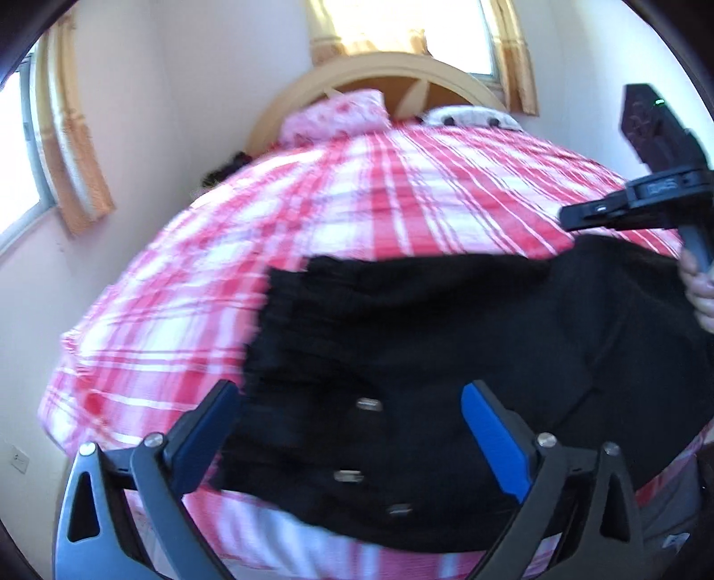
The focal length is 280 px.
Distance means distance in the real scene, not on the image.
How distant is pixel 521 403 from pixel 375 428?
8.4 centimetres

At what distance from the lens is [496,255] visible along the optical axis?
0.196 meters

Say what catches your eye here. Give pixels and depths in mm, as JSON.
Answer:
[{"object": "bedspread", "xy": [383, 196], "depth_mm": 408}, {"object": "pink floral pillow", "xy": [335, 114], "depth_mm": 1083}, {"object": "tan headboard", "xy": [379, 72], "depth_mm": 1233}]

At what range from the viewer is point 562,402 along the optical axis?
4.50 inches

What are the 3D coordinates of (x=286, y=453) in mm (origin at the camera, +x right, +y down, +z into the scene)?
(-30, 72, 117)

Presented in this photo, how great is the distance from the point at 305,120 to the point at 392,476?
1.431 metres

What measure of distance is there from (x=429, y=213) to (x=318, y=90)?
1602mm

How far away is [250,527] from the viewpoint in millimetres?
110

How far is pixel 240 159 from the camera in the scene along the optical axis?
150.7 cm

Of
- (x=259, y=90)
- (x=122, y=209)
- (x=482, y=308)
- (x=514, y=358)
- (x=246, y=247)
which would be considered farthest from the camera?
(x=259, y=90)

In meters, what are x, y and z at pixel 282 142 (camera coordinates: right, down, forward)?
(-0.339, -0.837, 1.204)

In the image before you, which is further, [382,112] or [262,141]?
[262,141]

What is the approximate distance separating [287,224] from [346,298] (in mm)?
256

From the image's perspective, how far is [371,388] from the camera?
0.150m

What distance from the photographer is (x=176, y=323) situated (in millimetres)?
251

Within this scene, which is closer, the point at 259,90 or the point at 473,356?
the point at 473,356

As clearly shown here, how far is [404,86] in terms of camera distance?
4.240 ft

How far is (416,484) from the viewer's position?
0.346 feet
